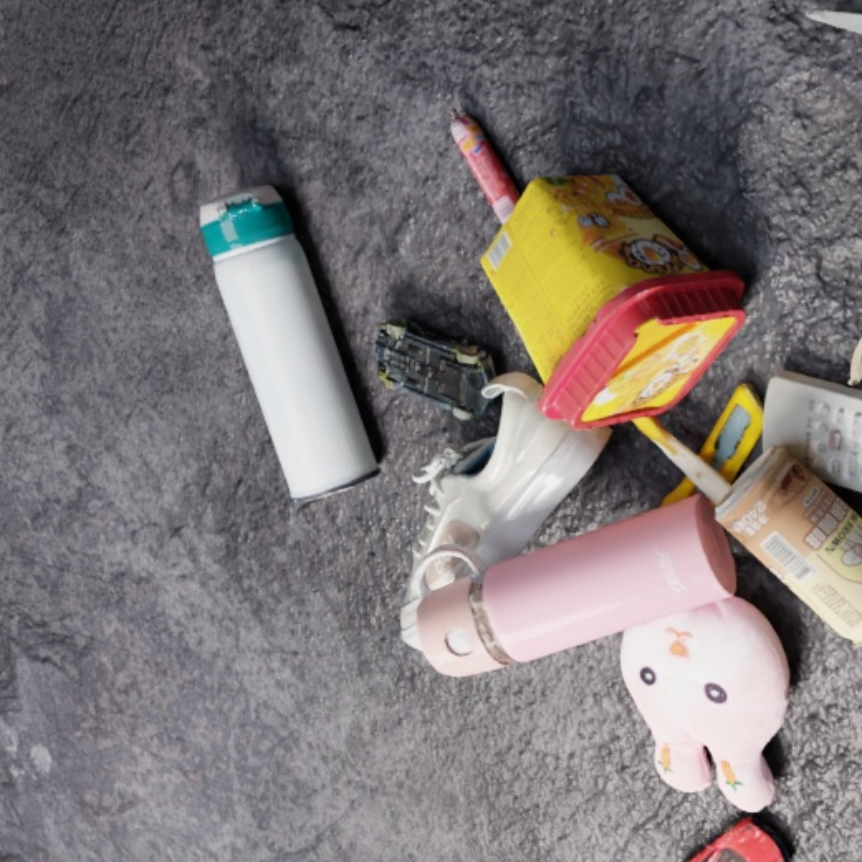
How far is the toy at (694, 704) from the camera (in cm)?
98.0
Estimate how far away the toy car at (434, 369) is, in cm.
103.5
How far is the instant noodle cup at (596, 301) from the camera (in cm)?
89.5
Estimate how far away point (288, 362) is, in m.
1.054
